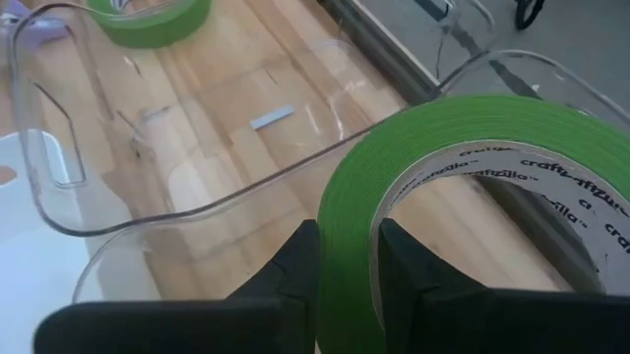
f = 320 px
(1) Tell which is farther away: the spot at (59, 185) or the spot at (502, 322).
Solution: The spot at (59, 185)
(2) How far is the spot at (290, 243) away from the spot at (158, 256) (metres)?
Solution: About 0.188 meters
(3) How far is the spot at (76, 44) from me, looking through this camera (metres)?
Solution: About 0.335 meters
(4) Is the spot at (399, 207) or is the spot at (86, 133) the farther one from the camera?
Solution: The spot at (86, 133)
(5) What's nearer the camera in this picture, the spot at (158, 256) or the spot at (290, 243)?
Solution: The spot at (290, 243)
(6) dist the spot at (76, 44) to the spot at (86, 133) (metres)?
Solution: About 0.122 meters
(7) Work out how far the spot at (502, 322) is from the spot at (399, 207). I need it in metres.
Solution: About 0.209 meters
